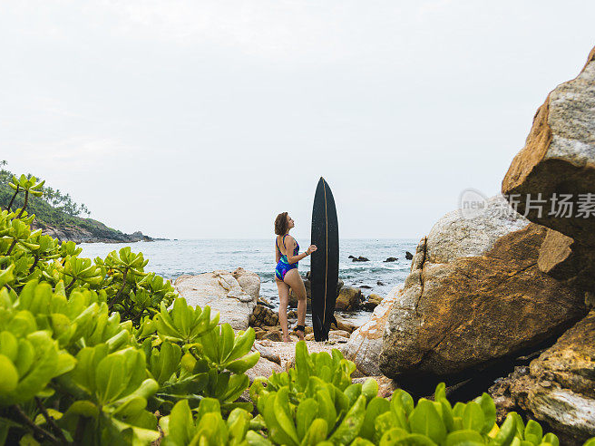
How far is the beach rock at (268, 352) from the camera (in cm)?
353.5
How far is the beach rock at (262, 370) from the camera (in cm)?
278.2
